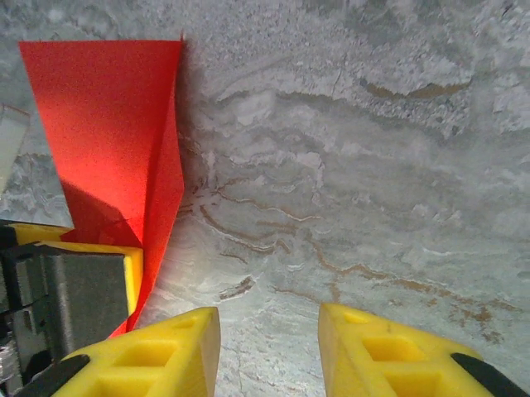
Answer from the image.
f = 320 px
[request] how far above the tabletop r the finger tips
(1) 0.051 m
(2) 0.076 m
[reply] 1
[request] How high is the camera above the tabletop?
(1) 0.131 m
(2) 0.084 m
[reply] 1
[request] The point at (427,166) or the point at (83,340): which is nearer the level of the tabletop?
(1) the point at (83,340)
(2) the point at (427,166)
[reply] 2
